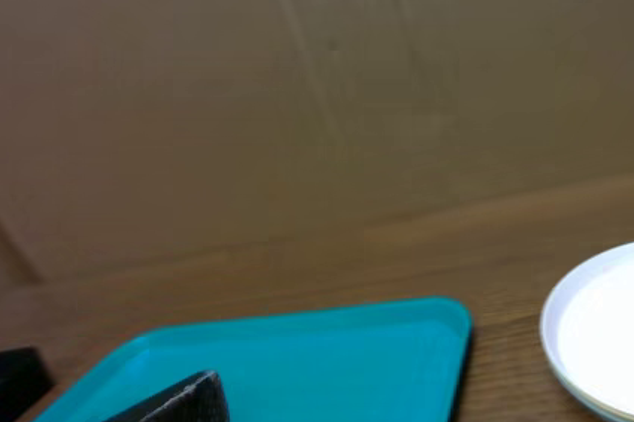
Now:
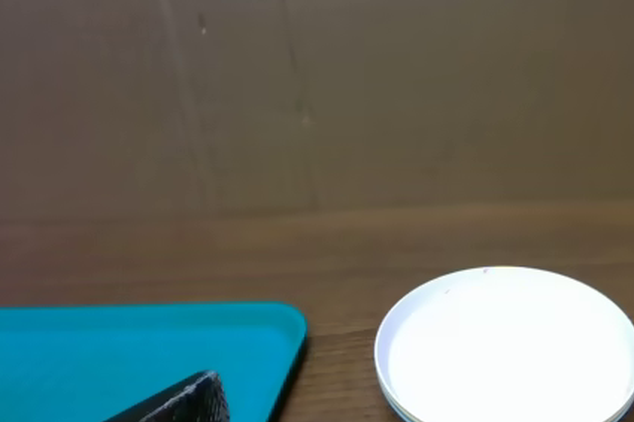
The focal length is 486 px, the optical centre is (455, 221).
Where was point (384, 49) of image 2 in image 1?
[503, 35]
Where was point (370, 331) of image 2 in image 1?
[533, 317]
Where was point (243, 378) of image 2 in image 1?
[421, 369]
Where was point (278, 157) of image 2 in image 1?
[416, 159]
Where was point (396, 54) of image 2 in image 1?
[515, 36]
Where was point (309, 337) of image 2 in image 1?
[475, 328]
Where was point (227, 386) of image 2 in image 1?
[408, 378]
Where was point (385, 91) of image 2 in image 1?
[510, 76]
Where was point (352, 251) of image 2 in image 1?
[500, 240]
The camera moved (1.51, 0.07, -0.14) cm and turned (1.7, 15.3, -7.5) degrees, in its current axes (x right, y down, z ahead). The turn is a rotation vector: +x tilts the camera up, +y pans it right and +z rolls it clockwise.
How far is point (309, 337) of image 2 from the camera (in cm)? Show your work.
Same point in image 1: (475, 328)
Lens distortion: small
Corrected for the turn = (475, 328) rotated by (-1.7, -15.3, 7.5) degrees = (327, 340)
Shift in x = 327 - 309 = 18 px
Pixels from centre = 327 - 455 = -128 px
Depth = (focal length * move right - pixels from centre * move ahead) / shift = (486 * 1.51 - (-128) * (-0.14)) / 18 = (733.86 - 17.92) / 18 = 715.94 / 18 = 39.8 cm
